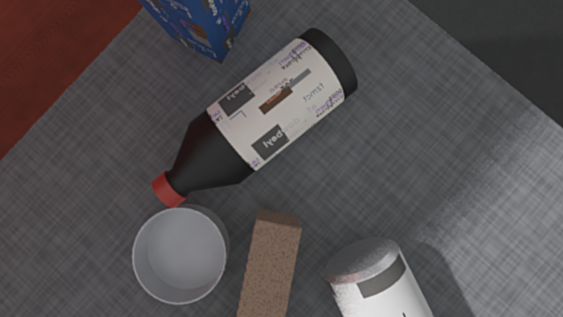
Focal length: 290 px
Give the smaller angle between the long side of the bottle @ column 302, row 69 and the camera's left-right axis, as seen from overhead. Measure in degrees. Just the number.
39
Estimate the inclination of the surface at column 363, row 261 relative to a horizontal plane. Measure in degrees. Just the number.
90
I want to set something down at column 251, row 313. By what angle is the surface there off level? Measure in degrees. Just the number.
0
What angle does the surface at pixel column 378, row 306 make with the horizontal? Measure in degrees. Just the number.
11
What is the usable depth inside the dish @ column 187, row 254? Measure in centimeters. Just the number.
2.4
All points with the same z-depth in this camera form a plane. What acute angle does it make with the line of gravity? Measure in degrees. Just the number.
89
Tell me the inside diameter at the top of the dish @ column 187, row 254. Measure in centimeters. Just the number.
7.9
